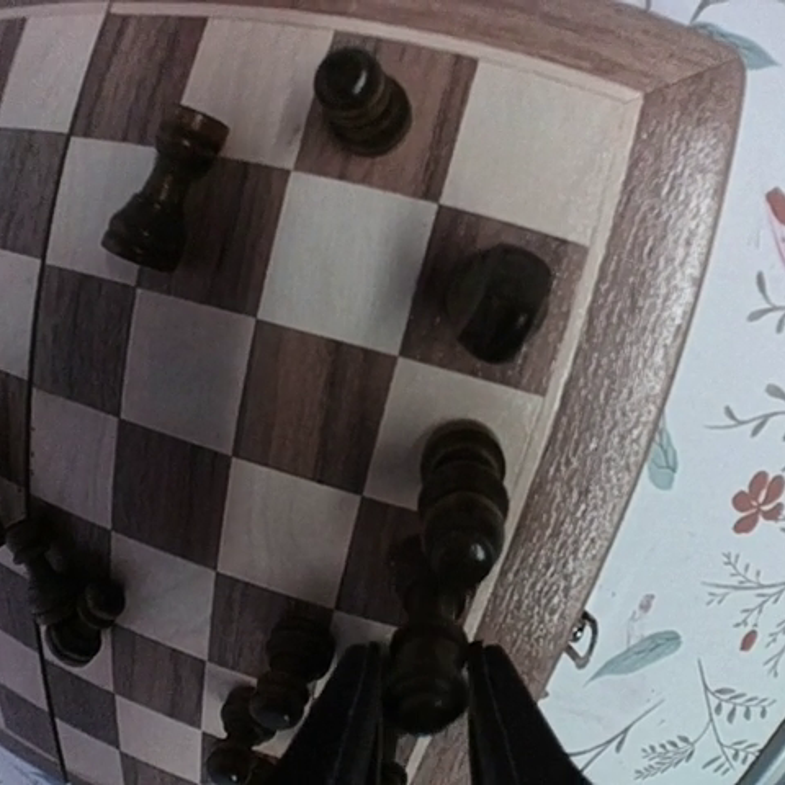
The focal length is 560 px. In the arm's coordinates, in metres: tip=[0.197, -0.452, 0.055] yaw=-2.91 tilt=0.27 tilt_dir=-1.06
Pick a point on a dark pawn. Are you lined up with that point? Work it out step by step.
Dark pawn: pixel (365, 102)
Where the gripper would land: (425, 666)
Gap right in the image ≈ -0.009 m
Gap up in the image ≈ 0.097 m
Image right, in the arm's axes = (cos(yaw), sin(yaw)) = (cos(-2.91), sin(-2.91)) = (-0.973, -0.230)
Image up, in the arm's axes = (-sin(yaw), cos(yaw)) = (0.230, -0.973)
Move = gap right * image right + gap up * image up = -0.009 * (-0.973, -0.230) + 0.097 * (0.230, -0.973) = (0.031, -0.092) m
New position = tip + move = (0.197, -0.452) + (0.031, -0.092) = (0.228, -0.544) m
Distance to move = sqrt(0.031^2 + (-0.092)^2) = 0.097 m
Lined up (within 0.02 m)? 0.097 >= 0.02, so no
